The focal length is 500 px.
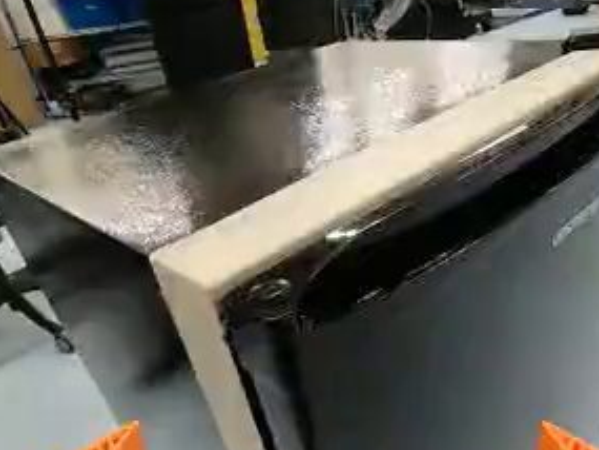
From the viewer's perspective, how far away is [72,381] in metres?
1.41

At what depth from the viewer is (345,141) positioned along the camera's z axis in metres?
0.32

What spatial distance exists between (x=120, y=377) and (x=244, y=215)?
0.761 feet

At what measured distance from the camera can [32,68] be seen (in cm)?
445.8

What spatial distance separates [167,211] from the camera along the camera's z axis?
0.27m

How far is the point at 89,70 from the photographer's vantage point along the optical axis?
459.7 centimetres

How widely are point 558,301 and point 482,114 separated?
0.14m

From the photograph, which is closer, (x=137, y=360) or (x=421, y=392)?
(x=421, y=392)

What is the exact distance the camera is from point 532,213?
269 mm

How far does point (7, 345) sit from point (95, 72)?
11.324ft

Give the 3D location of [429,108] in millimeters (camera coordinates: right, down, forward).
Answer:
(90, -78, 358)

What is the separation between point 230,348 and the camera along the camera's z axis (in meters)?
0.21

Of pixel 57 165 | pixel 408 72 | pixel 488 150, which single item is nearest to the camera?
pixel 488 150

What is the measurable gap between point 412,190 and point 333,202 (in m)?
0.04

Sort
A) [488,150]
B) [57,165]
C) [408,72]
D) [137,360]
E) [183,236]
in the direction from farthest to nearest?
[408,72], [57,165], [137,360], [488,150], [183,236]

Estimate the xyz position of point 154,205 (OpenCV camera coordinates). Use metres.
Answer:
(-0.076, -0.009, 0.281)

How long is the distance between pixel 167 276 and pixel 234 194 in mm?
70

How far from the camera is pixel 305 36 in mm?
4503

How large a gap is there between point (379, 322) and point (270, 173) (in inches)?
4.88

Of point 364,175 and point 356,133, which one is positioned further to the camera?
point 356,133

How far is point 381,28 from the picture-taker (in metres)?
5.30

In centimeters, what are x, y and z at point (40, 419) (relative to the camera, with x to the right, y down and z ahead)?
(-66.5, 50.1, 128.0)

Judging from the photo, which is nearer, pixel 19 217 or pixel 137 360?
pixel 137 360
